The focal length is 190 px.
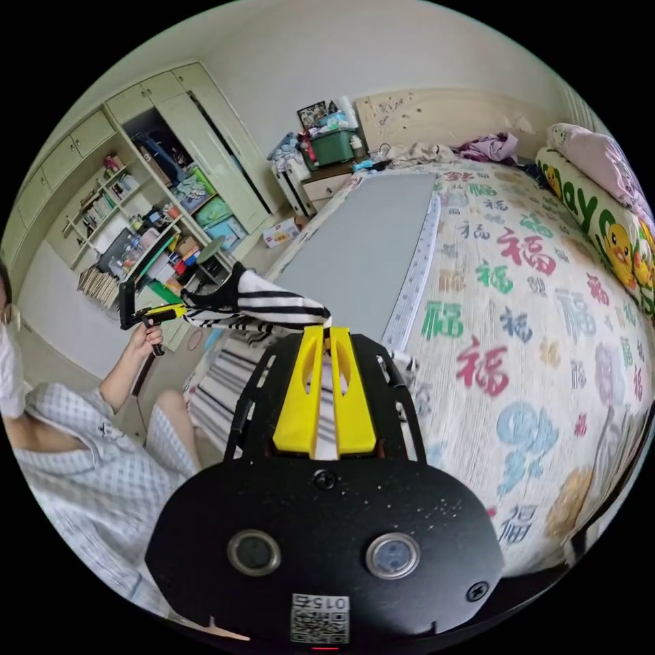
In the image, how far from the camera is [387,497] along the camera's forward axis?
0.040 meters

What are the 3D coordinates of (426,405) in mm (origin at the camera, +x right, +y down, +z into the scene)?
(211, 155, 378)

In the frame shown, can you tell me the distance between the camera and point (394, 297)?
54.1 cm

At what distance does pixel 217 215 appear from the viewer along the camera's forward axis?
2.095 meters

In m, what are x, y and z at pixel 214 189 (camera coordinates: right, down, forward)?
(-1.568, -1.964, 1.890)

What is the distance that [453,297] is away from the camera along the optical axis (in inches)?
18.98

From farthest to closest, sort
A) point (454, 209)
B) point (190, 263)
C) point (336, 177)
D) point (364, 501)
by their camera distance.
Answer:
point (190, 263)
point (336, 177)
point (454, 209)
point (364, 501)

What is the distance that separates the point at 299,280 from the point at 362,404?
729 millimetres

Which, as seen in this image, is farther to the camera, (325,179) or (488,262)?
(325,179)

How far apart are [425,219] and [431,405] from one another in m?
0.762

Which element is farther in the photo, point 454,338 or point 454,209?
point 454,209

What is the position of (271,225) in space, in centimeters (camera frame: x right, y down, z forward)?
(-94.7, -174.1, 271.5)

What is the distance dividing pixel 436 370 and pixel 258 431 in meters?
0.446

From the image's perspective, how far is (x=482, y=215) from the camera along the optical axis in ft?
1.983

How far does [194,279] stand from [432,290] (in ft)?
10.536

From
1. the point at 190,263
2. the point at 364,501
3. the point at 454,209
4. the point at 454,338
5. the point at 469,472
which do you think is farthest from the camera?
the point at 190,263

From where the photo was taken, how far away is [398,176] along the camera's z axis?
3.522 ft

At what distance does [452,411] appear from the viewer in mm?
351

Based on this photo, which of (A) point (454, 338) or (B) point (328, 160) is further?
(B) point (328, 160)

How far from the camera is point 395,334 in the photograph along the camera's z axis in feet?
1.593

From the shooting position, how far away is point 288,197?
2.115m

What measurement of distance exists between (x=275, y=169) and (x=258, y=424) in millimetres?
2687

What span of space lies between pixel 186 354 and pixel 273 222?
2321mm
